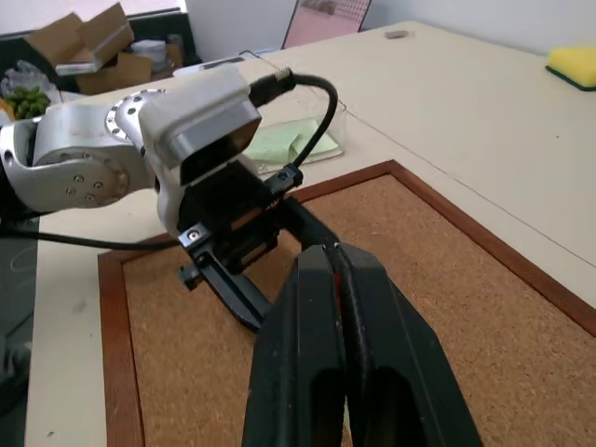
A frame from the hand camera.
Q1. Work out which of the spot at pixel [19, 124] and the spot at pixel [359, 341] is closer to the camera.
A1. spot at pixel [359, 341]

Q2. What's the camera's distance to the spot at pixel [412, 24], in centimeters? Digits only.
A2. 81.9

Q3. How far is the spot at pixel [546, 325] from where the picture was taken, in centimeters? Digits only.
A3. 22.4

